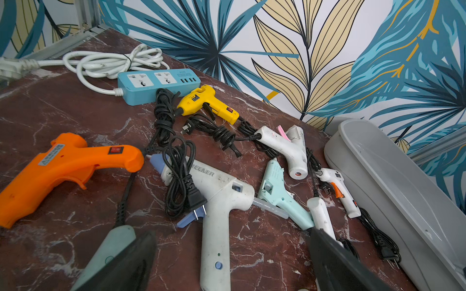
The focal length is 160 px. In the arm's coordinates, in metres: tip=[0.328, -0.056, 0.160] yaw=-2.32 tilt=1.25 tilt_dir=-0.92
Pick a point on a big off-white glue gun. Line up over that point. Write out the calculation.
Big off-white glue gun: at (228, 194)
Where the gripper would land: (175, 270)
Error right in the picture ≈ 0.049 m
Error up in the picture ≈ 0.084 m
Picture right, in the arm's axes = (cos(yaw), sin(yaw)) = (cos(-2.32), sin(-2.32)) = (-0.681, -0.732)
Picture up, in the arm's axes = (-sin(yaw), cos(yaw)) = (0.732, -0.681)
Move = error right × picture right + error up × picture up = 0.049 × (-0.681, -0.732) + 0.084 × (0.732, -0.681) = (0.028, -0.093) m
New position = tip + move = (0.328, -0.056) + (0.028, -0.093) = (0.356, -0.149) m
Distance to move = √(0.028² + (-0.093)²) = 0.097 m
Lined up to begin with (within 0.02 m)? 0.097 ≥ 0.02, so no
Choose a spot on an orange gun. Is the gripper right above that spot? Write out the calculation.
Orange gun: at (70, 162)
Where the gripper would land: (175, 270)
Error right in the picture ≈ -0.143 m
Error up in the picture ≈ 0.083 m
Picture right, in the arm's axes = (cos(yaw), sin(yaw)) = (cos(-2.32), sin(-2.32)) = (-0.681, -0.732)
Picture up, in the arm's axes = (-sin(yaw), cos(yaw)) = (0.732, -0.681)
Move = error right × picture right + error up × picture up = -0.143 × (-0.681, -0.732) + 0.083 × (0.732, -0.681) = (0.158, 0.048) m
New position = tip + move = (0.328, -0.056) + (0.158, 0.048) = (0.486, -0.008) m
Distance to move = √(0.158² + 0.048²) = 0.165 m
Lined up (within 0.02 m)? 0.165 ≥ 0.02, so no
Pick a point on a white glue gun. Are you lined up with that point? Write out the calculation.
White glue gun: at (330, 176)
Where the gripper would land: (175, 270)
Error right in the picture ≈ 0.313 m
Error up in the picture ≈ 0.183 m
Picture right, in the arm's axes = (cos(yaw), sin(yaw)) = (cos(-2.32), sin(-2.32)) = (-0.681, -0.732)
Picture up, in the arm's axes = (-sin(yaw), cos(yaw)) = (0.732, -0.681)
Move = error right × picture right + error up × picture up = 0.313 × (-0.681, -0.732) + 0.183 × (0.732, -0.681) = (-0.079, -0.354) m
New position = tip + move = (0.328, -0.056) + (-0.079, -0.354) = (0.249, -0.410) m
Distance to move = √((-0.079)² + (-0.354)²) = 0.363 m
Lined up (within 0.02 m)? 0.363 ≥ 0.02, so no
